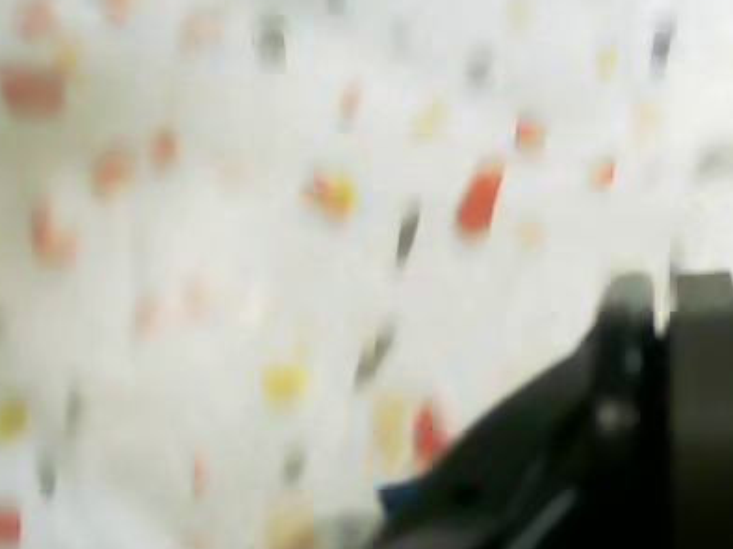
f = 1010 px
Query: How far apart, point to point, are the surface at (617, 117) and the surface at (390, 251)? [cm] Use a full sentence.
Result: Measured point to point, the surface at (617, 117) and the surface at (390, 251) are 6.4 cm apart.
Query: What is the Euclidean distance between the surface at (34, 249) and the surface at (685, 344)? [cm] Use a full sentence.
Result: The straight-line distance between the surface at (34, 249) and the surface at (685, 344) is 18.0 cm.
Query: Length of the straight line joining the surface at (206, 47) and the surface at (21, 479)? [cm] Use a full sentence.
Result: The real-world distance between the surface at (206, 47) and the surface at (21, 479) is approximately 10.4 cm.
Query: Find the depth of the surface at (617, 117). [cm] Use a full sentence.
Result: As far as I can tell, the surface at (617, 117) is 24.7 cm from the camera.
